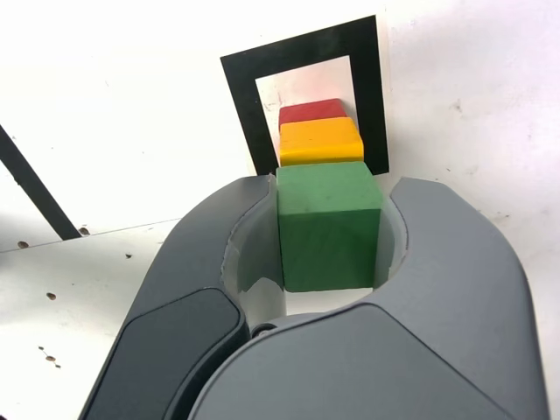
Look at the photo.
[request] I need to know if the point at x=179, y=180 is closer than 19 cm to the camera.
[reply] nope
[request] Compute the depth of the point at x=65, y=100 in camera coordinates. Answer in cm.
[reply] 23.4 cm
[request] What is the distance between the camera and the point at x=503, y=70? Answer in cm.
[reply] 21.4 cm
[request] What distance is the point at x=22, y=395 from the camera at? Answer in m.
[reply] 0.459 m
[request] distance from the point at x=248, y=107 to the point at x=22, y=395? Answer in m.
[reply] 0.510 m
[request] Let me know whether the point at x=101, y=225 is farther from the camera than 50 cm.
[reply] nope
